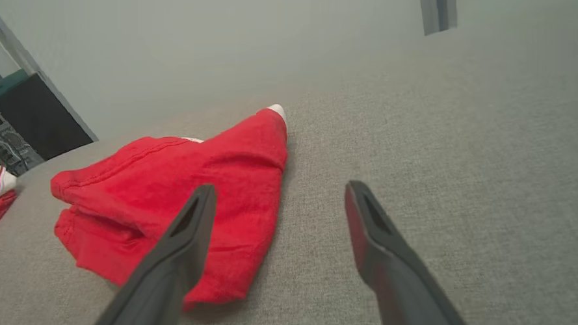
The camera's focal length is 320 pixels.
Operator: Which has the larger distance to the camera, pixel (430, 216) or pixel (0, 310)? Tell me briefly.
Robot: Pixel (0, 310) sits farther back.
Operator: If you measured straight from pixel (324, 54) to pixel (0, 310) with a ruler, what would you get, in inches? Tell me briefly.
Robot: I get 27.2 in.
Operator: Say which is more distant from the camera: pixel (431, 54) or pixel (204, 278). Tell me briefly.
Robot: Pixel (431, 54), it's more distant.
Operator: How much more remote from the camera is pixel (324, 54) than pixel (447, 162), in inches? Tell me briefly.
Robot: Around 20.4 in, I think.
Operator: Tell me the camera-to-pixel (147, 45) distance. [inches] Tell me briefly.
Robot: About 30.0 in.
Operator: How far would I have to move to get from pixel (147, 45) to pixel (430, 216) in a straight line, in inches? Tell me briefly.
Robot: Straight line: 30.5 in.
